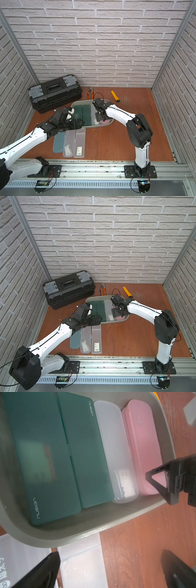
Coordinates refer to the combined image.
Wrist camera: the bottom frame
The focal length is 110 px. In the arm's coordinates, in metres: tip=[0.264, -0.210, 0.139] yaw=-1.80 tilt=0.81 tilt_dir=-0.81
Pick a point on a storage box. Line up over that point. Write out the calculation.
Storage box: pixel (75, 536)
Where the gripper would land: (88, 539)
Gap right in the picture: about -0.017 m
Gap up in the picture: about 0.005 m
Picture right, in the arm's axes = (cos(yaw), sin(yaw)) = (cos(-1.80), sin(-1.80)) = (-0.227, -0.974)
Picture up, in the arm's axes = (-sin(yaw), cos(yaw)) = (0.974, -0.227)
Move = gap right * picture right + gap up * picture up = -0.017 * (-0.227, -0.974) + 0.005 * (0.974, -0.227) = (0.009, 0.015) m
New position = tip + move = (0.264, -0.210) + (0.009, 0.015) = (0.273, -0.195) m
Length of the move = sqrt(0.009^2 + 0.015^2) = 0.017 m
Lined up before the move (within 0.02 m)? 0.017 < 0.02, so yes
